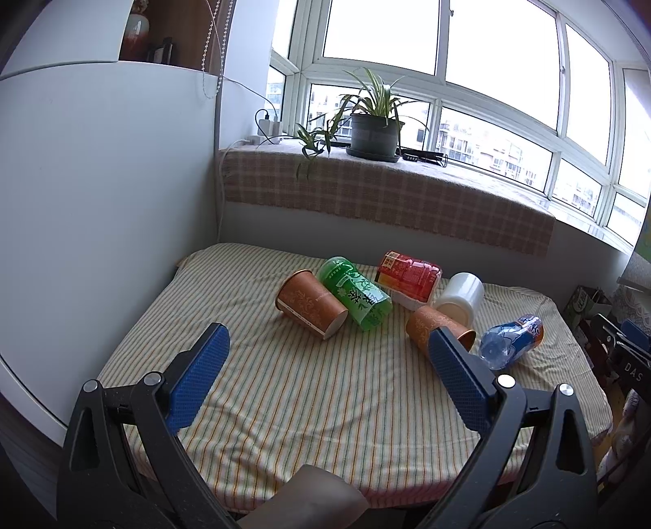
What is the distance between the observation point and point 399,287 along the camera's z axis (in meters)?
0.371

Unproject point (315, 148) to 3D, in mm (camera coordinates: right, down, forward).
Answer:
(-23, -230, 486)

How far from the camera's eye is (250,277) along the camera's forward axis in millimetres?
428

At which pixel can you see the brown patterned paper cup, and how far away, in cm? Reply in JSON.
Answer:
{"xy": [311, 304], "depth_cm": 31.4}

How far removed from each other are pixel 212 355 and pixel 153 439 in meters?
0.051

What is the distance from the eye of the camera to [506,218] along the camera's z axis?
50.9cm

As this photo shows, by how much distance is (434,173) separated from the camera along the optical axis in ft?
1.842

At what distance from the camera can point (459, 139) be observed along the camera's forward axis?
108.9cm

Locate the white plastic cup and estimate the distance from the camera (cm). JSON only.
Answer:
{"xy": [462, 293], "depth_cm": 33.4}

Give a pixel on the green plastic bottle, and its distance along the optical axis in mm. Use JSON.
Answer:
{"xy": [356, 293], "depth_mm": 342}

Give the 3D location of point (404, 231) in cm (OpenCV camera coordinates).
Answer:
(18.3, -6.4, 56.9)

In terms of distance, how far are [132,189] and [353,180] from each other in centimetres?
44.3

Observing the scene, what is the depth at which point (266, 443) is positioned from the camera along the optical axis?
0.626 ft

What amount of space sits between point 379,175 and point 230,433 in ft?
1.727

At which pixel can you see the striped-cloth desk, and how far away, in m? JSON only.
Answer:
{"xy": [309, 391], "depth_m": 0.256}

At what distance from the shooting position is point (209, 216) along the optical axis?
23.05 inches

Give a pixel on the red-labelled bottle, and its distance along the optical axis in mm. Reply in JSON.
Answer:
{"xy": [409, 272], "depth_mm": 368}

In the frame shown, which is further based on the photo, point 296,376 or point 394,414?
point 296,376

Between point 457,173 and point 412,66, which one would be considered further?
point 412,66

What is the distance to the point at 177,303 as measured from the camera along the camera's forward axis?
0.345m

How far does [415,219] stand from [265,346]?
42.9 centimetres

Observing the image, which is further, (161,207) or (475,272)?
(475,272)
